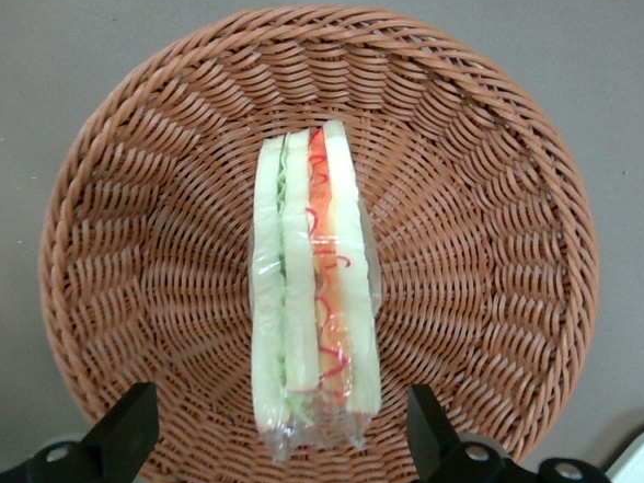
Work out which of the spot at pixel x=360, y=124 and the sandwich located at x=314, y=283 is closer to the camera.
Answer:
The sandwich located at x=314, y=283
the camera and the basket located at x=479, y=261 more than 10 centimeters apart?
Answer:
Yes
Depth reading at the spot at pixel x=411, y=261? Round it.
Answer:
26 centimeters
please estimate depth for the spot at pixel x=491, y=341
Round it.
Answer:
26 centimeters
